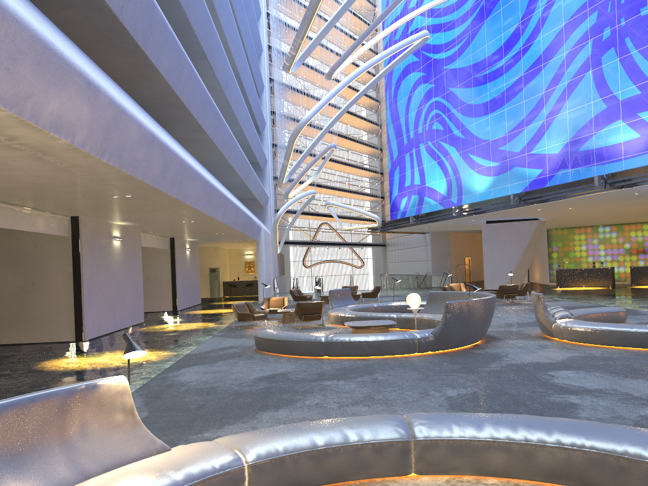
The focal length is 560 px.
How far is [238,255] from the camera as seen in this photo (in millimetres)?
43028

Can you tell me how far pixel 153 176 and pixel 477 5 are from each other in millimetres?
25846

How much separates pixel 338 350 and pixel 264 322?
27.5ft

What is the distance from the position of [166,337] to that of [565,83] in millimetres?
19961

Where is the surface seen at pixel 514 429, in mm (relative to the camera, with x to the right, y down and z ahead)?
(1504, 1318, 4421)

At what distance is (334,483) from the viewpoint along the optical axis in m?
4.50

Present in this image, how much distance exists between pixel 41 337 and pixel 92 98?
10272 millimetres

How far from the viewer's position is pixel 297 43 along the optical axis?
17654mm

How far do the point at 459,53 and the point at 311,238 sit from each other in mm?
20909

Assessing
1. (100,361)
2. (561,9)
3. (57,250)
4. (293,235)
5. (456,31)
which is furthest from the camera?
(293,235)

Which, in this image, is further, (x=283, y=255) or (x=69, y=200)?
(x=283, y=255)

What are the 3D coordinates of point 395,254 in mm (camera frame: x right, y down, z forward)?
(7252, -817, 56626)

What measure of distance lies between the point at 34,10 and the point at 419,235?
4407 centimetres

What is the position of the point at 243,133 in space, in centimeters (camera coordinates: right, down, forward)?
(-439, -698, 3050)

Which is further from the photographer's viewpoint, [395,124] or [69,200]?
[395,124]

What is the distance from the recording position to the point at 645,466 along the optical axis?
3799 mm

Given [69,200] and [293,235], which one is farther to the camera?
[293,235]

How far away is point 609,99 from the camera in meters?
22.2

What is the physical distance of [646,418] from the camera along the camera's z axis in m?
5.93

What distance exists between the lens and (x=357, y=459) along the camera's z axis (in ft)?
14.5

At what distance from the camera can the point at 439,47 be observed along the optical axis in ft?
112

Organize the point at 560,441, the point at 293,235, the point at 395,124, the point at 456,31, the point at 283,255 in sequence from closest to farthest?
the point at 560,441
the point at 456,31
the point at 395,124
the point at 293,235
the point at 283,255

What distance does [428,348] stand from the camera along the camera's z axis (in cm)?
1066
